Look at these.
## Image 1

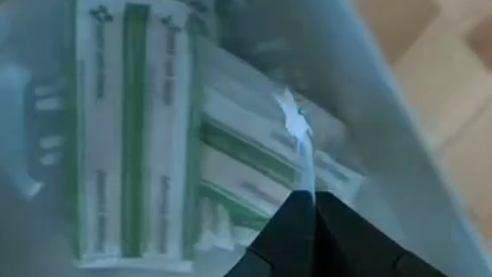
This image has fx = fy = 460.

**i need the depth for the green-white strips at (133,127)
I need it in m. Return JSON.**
{"value_m": 0.15}

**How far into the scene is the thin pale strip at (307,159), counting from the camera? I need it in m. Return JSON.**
{"value_m": 0.16}

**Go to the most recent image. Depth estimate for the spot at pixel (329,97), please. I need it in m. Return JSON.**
{"value_m": 0.16}

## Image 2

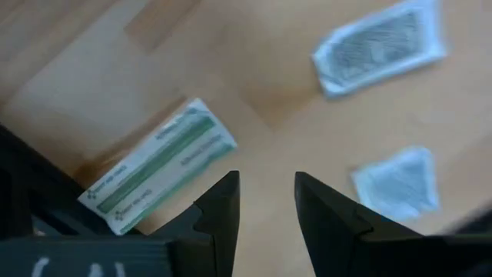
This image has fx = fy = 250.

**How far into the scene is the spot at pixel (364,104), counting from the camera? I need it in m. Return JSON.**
{"value_m": 0.14}

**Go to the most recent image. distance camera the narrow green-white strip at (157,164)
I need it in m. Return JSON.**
{"value_m": 0.14}

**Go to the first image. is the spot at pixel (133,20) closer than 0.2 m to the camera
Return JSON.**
{"value": true}

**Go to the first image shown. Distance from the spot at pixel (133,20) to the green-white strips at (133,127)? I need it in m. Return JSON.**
{"value_m": 0.03}

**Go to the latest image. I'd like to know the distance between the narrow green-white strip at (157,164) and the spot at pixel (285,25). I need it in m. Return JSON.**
{"value_m": 0.10}

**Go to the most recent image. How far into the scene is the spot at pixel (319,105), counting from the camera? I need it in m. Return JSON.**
{"value_m": 0.13}

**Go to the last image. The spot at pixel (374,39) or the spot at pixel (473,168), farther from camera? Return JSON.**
{"value": "spot at pixel (473,168)"}

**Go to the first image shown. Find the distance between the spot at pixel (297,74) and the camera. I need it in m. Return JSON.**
{"value_m": 0.16}

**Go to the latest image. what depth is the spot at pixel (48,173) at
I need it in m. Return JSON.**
{"value_m": 0.13}

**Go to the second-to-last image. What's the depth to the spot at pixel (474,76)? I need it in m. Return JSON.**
{"value_m": 0.17}

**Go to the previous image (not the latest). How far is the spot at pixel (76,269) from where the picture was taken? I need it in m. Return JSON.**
{"value_m": 0.16}

